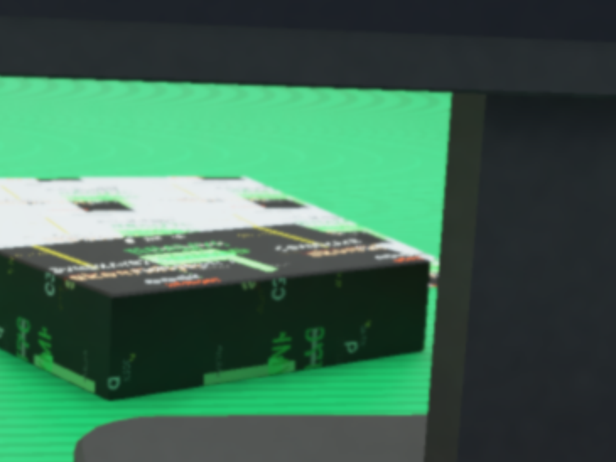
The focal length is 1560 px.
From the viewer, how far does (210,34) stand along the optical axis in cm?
31.3

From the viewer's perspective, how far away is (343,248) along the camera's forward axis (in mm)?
544

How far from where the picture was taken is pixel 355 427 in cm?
41.6

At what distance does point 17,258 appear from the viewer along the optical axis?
0.497 meters

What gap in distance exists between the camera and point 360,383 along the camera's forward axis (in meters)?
0.496
